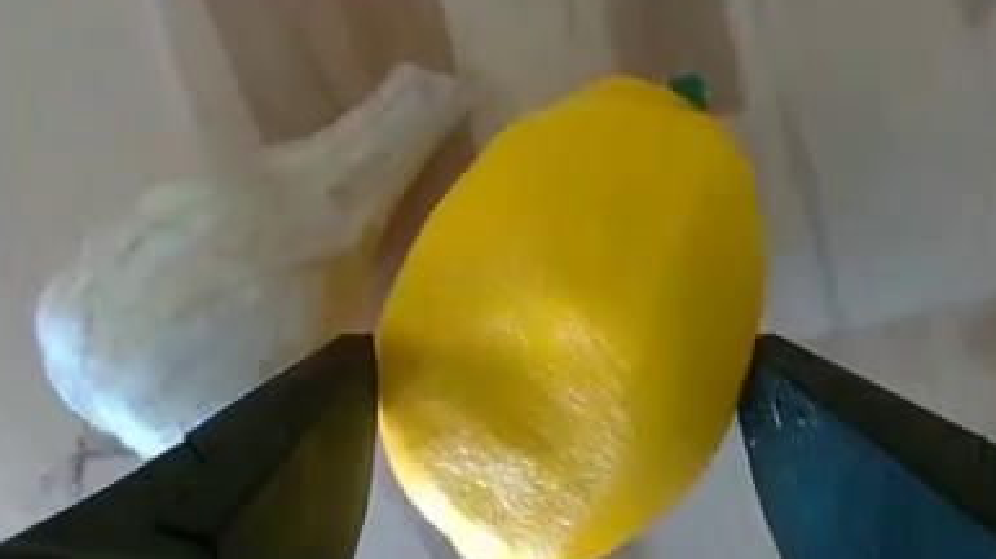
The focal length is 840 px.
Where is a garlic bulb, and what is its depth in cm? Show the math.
Position in the image: (213, 288)
Endpoints: (54, 388), (449, 130)
Span in the image = sqrt((449 - 54)^2 + (388 - 130)^2) = 472 px
Physical span: about 6.6 cm
Depth = focal length * physical span / span in the image = 840 * 6.6 / 472 = 11.7 cm
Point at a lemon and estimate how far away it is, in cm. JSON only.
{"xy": [575, 298], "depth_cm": 9.3}
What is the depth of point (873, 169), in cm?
13.4
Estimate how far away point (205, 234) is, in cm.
11.0
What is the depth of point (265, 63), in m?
0.134
